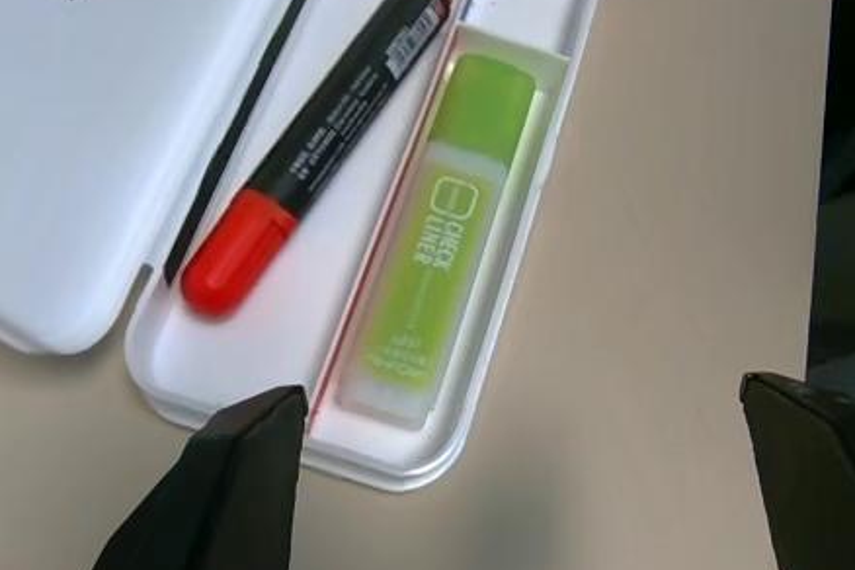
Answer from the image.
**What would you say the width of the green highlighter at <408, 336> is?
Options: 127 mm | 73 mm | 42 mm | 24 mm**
24 mm

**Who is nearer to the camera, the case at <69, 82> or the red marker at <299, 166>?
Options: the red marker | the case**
the case

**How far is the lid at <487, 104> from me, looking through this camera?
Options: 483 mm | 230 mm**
230 mm

